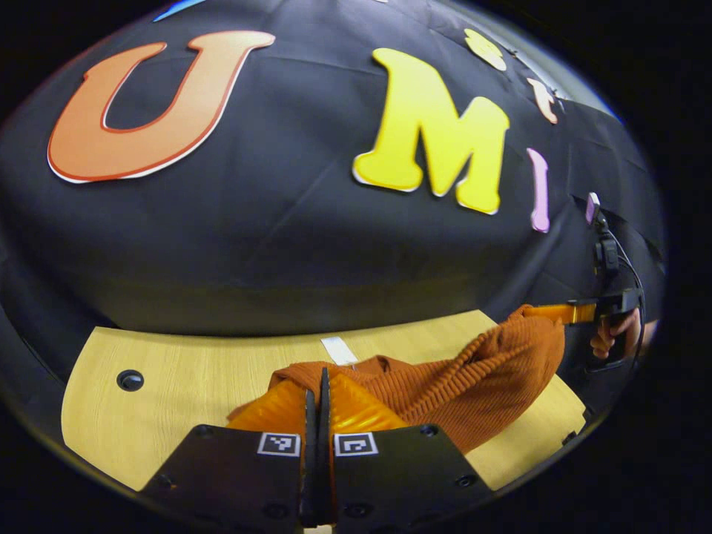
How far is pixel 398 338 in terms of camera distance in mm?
573

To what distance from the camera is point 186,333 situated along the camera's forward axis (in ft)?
1.196

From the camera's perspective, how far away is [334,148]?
0.934 ft

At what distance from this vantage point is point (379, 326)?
56.3cm

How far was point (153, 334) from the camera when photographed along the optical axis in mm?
360

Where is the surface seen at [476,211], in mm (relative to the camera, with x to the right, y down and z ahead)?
(254, -130, 438)

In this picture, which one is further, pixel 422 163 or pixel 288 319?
pixel 288 319

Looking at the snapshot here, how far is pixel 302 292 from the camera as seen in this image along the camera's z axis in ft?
1.282

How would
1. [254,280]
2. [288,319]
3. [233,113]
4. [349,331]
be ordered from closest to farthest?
[233,113], [254,280], [288,319], [349,331]

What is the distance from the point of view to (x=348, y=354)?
488 mm

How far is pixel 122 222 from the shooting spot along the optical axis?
0.199 meters

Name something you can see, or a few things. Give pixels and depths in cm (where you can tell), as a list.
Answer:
- wooden table [183,400]: 27.1 cm
- rust-orange ribbed knit garment [472,386]

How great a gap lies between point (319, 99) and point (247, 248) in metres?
0.263

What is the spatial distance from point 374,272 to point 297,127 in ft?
0.975

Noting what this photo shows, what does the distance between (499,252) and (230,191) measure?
634 mm

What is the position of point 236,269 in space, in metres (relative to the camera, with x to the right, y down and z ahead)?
(-0.173, 0.004, 0.316)

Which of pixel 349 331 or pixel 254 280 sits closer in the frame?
pixel 254 280

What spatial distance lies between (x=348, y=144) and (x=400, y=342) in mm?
508
